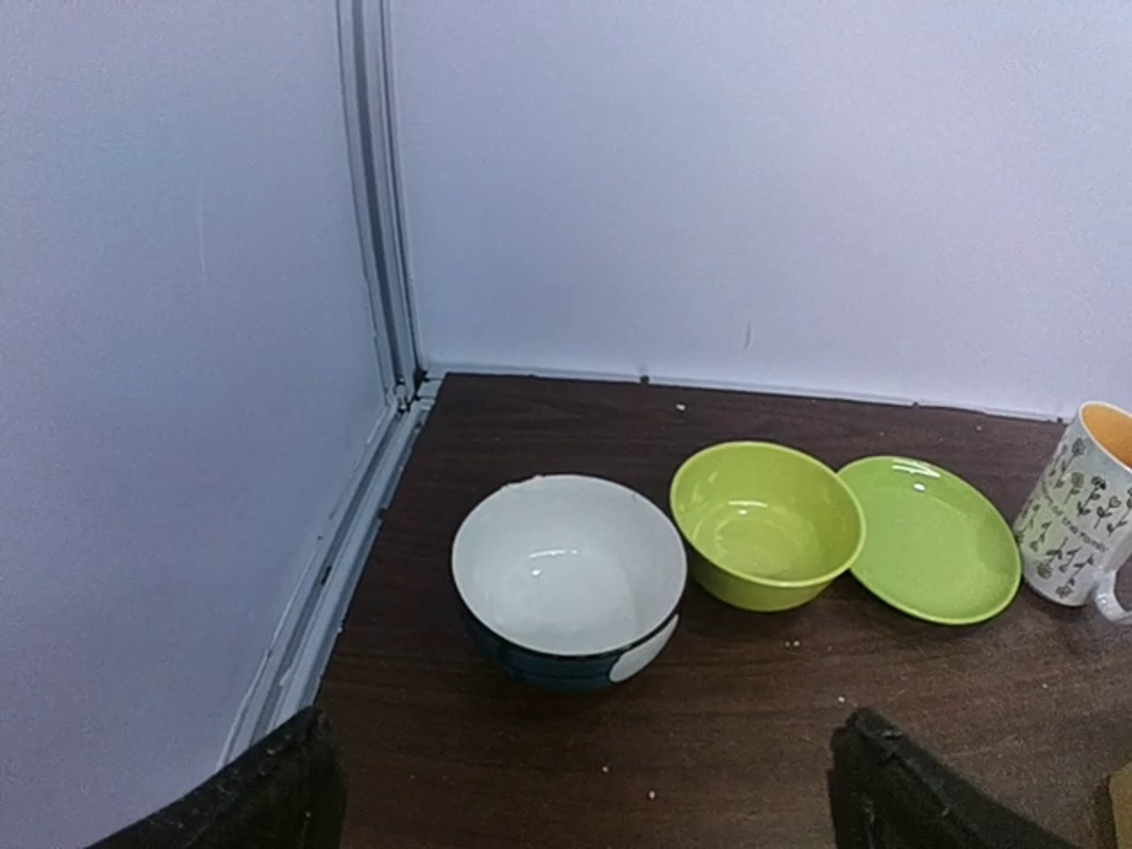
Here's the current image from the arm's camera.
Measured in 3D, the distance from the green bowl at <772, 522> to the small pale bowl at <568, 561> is 13 cm.
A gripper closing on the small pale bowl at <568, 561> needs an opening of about 11 cm.
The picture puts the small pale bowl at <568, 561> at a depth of 32 cm.
